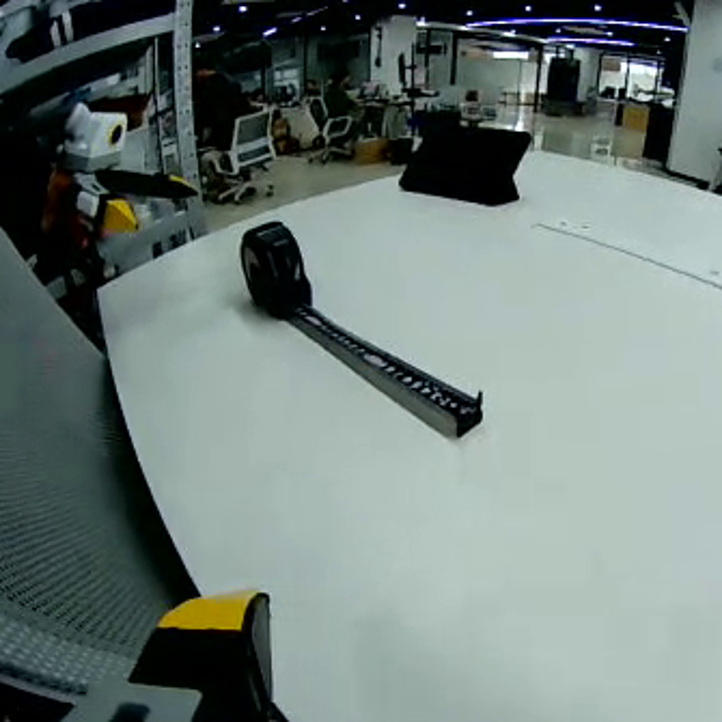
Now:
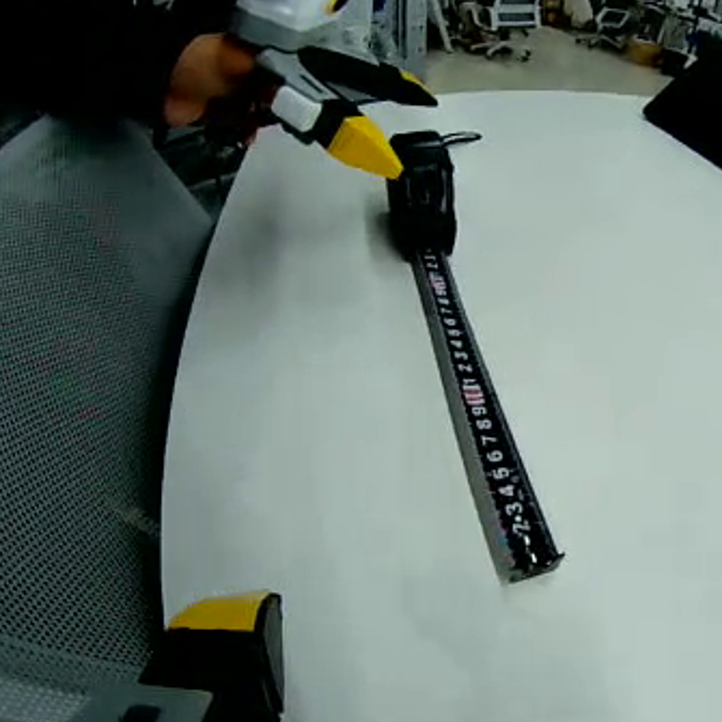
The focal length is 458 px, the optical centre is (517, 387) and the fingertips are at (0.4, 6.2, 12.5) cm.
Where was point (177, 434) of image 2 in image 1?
[151, 477]
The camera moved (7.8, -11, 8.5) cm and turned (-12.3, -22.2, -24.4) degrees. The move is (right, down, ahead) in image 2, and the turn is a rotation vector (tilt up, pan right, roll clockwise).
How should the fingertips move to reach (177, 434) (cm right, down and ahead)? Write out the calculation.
Match in image 1: (151, 477)
Lens distortion: significant, but it mostly cancels in the depth
Without the rotation = (151, 477) rotated by (12.3, 22.2, 24.4) degrees = (391, 275)
Disparity in x = 391 − 177 = 214 px
Pixels from centre = 391 − 517 = -126 px
Depth = (focal length × move right − pixels from centre × move ahead) ÷ disparity = (458 × 7.8 − (-126) × 8.5) ÷ 214 = (3572.4 − (-1071)) ÷ 214 = 4643.4 ÷ 214 = 21.7 cm
Right of the camera ≈ -20.3 cm
Down from the camera ≈ 2.8 cm
Offset = (right, down, depth) − fingertips = (-20.3, 2.8, 21.7) − (0.4, 6.2, 12.5) = (-20.7, -3.4, 9.2) cm
Between the fingers? no
